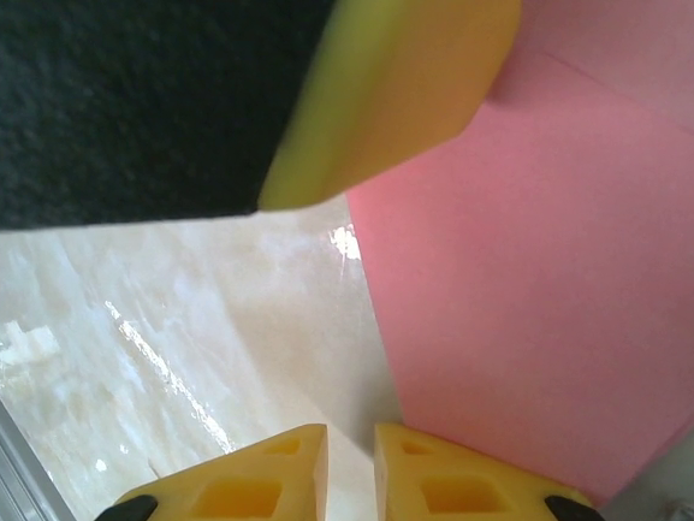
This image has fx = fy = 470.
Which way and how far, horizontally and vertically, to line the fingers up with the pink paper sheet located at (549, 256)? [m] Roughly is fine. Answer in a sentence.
Translate 0.03m to the right and 0.04m up.

